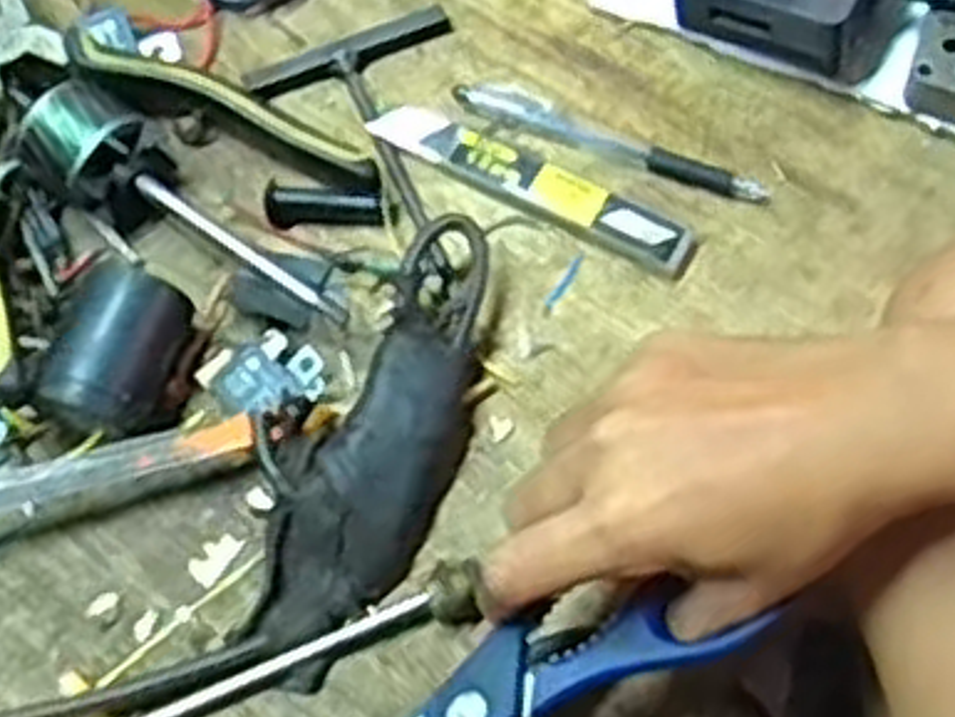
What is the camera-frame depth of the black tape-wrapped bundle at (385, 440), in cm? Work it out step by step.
Edge pixels: (472, 221), (274, 652)
Real span parallel to the image plane: about 17.0 cm
Span in pixels = sqrt((472 - 274)^2 + (652 - 221)^2) = 474 px
Focal length: about 1430 px
Distance = focal length * real span / span in pixels = 1430 * 17.0 / 474 = 51.3 cm
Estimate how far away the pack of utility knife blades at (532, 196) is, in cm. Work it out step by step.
Edge pixels: (385, 111), (689, 260)
Real span parallel to the image plane: about 13.6 cm
Span in pixels = sqrt((689 - 385)^2 + (260 - 111)^2) = 339 px
Distance = focal length * real span / span in pixels = 1430 * 13.6 / 339 = 57.4 cm
